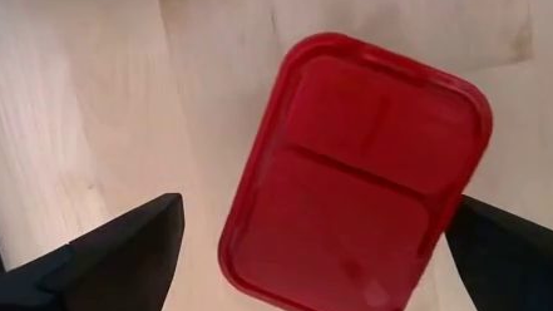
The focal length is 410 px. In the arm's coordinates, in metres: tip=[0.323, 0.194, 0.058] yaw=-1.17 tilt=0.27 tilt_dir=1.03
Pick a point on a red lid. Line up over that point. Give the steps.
Red lid: at (359, 184)
Spot straight below the gripper: (317, 214)
Gap right in the picture ≈ 0.010 m
Gap up in the picture ≈ 0.012 m
Picture right, in the arm's axes = (cos(yaw), sin(yaw)) = (cos(-1.17), sin(-1.17)) = (0.390, -0.921)
Picture up, in the arm's axes = (-sin(yaw), cos(yaw)) = (0.921, 0.390)
Move = gap right × picture right + gap up × picture up = 0.010 × (0.390, -0.921) + 0.012 × (0.921, 0.390) = (0.015, -0.005) m
Goal = tip + move = (0.323, 0.194) + (0.015, -0.005) = (0.338, 0.189) m
Length of the move = √(0.015² + (-0.005)²) = 0.016 m
Lined up before moving (within 0.02 m)? 0.016 < 0.02, so yes
